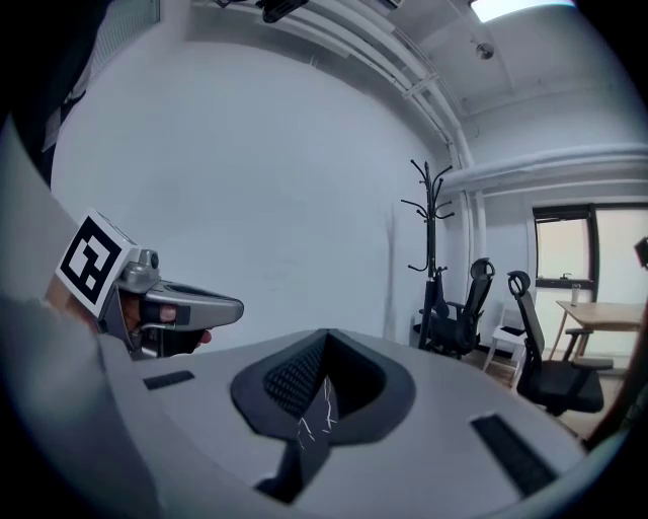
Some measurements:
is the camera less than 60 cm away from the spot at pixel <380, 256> No.
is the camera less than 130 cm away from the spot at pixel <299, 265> Yes.
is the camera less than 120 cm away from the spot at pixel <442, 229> No.
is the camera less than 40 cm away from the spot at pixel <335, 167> No.
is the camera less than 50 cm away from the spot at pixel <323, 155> No.
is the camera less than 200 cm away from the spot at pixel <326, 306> Yes.
